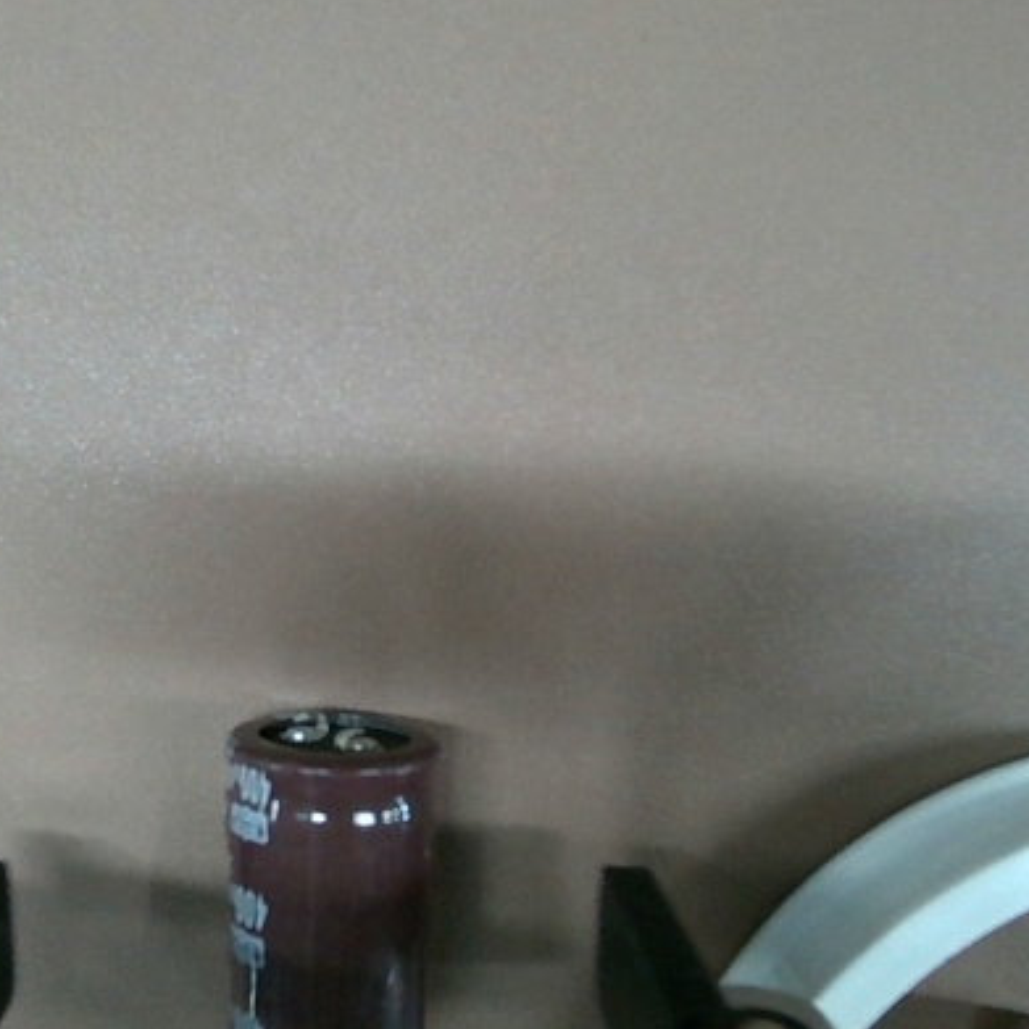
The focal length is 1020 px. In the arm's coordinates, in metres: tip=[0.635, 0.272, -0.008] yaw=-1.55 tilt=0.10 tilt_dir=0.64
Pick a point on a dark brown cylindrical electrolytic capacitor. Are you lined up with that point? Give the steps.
Dark brown cylindrical electrolytic capacitor: at (325, 935)
Spot straight below the gripper: (304, 923)
Error right in the image ~ 0.006 m
Error up in the image ~ 0.010 m
Image right, in the arm's axes = (cos(yaw), sin(yaw)) = (cos(-1.55), sin(-1.55)) = (0.021, -1.000)
Image up, in the arm's axes = (-sin(yaw), cos(yaw)) = (1.000, 0.021)
Move = error right * image right + error up * image up = 0.006 * (0.021, -1.000) + 0.010 * (1.000, 0.021) = (0.010, -0.006) m
New position = tip + move = (0.635, 0.272) + (0.010, -0.006) = (0.645, 0.266) m
Distance to move = sqrt(0.010**2 + (-0.006)**2) = 0.012 m
Lined up (within 0.02 m)? 0.012 < 0.02, so yes
